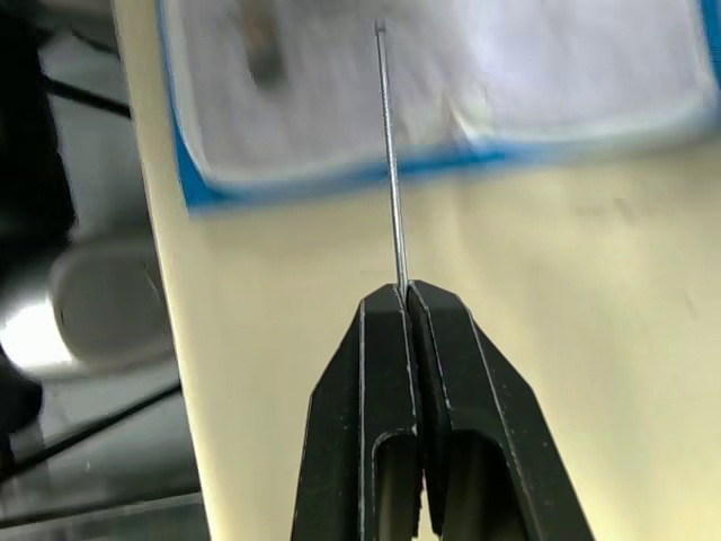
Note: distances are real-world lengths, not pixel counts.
The point at (608, 283) lies at a distance from the point at (122, 478) of about 94 centimetres.
The point at (36, 268) lies at a distance from the point at (614, 86) of about 30 centimetres.
The point at (610, 253) lies at a distance from the point at (319, 418) of about 13 centimetres.
The estimated depth of the point at (614, 86) from the camera is 15 centimetres.
The point at (587, 200) sits 15 centimetres from the camera.
From where the picture was taken, the point at (319, 418) is about 6 centimetres away.
